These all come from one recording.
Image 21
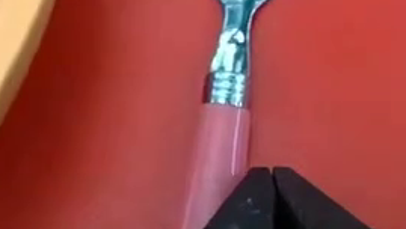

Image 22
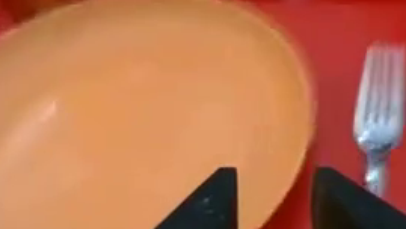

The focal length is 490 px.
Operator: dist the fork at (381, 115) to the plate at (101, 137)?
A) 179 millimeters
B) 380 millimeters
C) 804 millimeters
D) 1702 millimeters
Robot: A) 179 millimeters
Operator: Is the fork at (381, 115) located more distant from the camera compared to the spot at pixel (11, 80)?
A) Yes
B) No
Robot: B) No
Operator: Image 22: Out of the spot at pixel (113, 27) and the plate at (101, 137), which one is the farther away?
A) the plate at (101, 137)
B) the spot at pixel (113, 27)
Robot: B) the spot at pixel (113, 27)
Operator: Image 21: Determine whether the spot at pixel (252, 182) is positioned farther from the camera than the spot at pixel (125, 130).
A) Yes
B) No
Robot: B) No
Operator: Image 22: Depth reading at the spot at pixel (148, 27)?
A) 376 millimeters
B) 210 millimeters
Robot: A) 376 millimeters
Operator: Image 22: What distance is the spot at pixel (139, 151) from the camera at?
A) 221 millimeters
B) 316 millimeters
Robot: B) 316 millimeters
